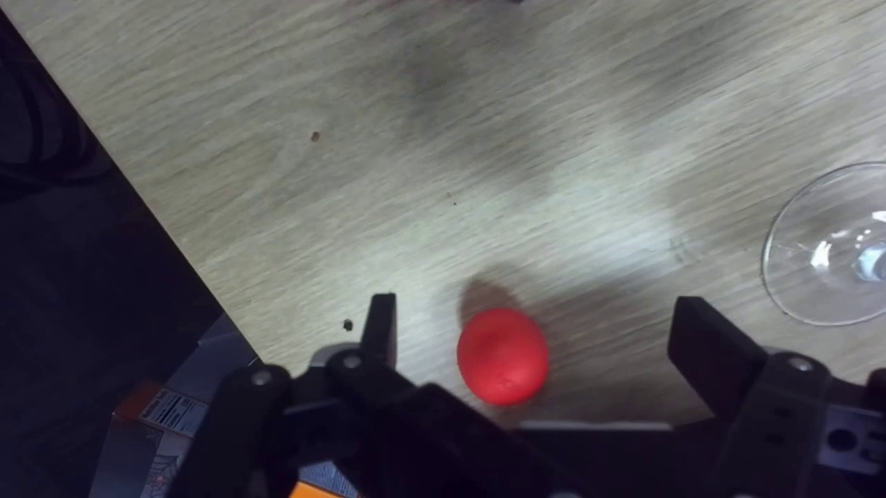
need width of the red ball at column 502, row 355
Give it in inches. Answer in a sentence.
The true width of the red ball at column 502, row 355 is 1.5 in.
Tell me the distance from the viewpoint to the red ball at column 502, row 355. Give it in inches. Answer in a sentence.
The red ball at column 502, row 355 appears at a camera distance of 8.1 in.
